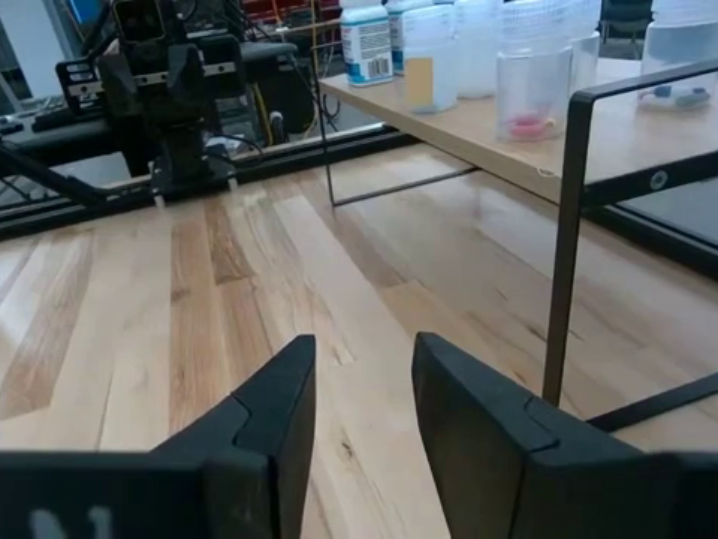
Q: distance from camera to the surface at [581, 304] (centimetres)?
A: 37.9
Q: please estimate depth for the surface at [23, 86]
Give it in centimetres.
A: 274.3
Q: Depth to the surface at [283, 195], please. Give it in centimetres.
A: 65.9
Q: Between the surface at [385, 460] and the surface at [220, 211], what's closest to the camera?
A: surface at [385, 460]
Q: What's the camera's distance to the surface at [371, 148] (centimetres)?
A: 79.3
